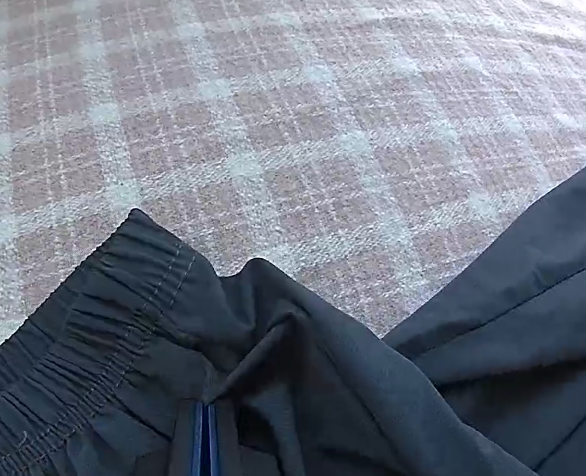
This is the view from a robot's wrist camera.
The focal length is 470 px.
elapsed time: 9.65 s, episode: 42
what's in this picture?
a dark garment with a gathered elastic waistband, probably trousers, lies on a pink and white checked cloth, with the tips of a gripper at the bottom edge.
Roughly how far is the pink checked cloth at pixel x=214, y=77 from the point at x=374, y=177 in the actual scene?
3.0 inches
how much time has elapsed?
9.65 s
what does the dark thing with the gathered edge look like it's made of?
woven fabric with elastic
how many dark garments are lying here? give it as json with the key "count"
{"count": 1}
From the camera, how far is the point at x=374, y=177?
6.9 inches
Let me know whether the pink checked cloth at pixel x=214, y=77 is farther from the camera than 3.5 inches. Return a boolean.
true
